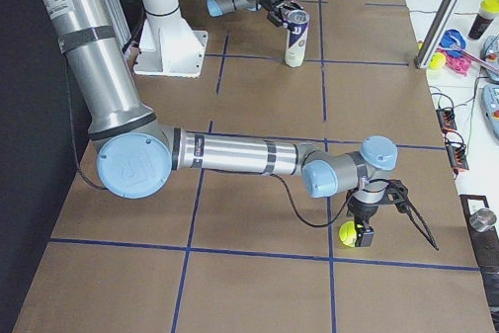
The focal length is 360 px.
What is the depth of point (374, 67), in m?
1.445
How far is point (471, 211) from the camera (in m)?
1.106
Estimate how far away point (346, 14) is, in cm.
163.8
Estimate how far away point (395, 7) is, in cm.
166.6
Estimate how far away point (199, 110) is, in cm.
131.1
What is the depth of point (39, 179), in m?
1.125
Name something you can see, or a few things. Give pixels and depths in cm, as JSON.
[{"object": "cup with yellow lid", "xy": [489, 7], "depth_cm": 156.2}, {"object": "small metal cup", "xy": [483, 219], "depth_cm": 108.3}, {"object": "spare tennis ball on desk", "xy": [437, 60], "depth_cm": 154.5}, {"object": "orange black circuit board", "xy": [446, 116], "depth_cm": 138.1}]
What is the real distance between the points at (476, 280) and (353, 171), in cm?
54.6
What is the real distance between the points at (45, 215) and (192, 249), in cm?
52.0
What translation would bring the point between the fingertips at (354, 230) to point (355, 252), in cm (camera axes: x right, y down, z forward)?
1.2, 6.8, 3.5
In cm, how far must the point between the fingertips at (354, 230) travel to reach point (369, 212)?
14.0
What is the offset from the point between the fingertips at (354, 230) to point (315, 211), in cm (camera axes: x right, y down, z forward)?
-8.7, -3.2, 10.6
